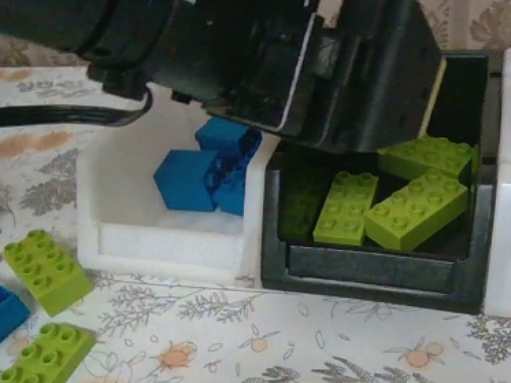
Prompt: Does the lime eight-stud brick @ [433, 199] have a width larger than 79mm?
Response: nope

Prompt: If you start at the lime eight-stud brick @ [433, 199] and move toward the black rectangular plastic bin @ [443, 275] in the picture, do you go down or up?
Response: down

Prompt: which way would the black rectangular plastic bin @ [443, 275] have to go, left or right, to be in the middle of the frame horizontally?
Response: left

